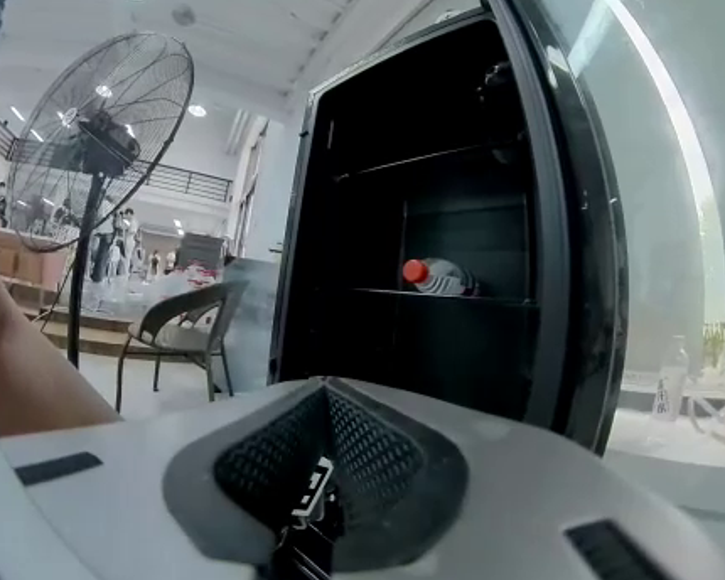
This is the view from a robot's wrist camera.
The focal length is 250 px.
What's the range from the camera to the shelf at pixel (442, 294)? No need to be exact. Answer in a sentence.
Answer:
The distance between the lens and the shelf at pixel (442, 294) is 43 cm.
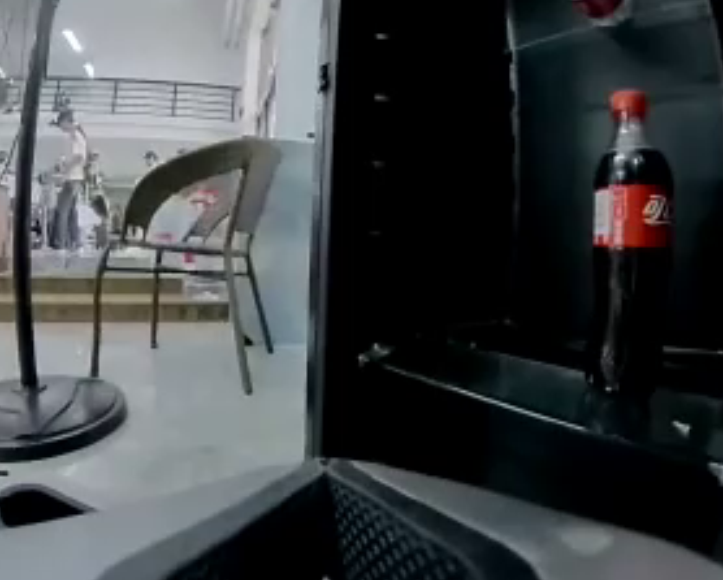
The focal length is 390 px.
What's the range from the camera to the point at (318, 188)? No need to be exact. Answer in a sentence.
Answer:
The distance between the lens and the point at (318, 188) is 37 cm.
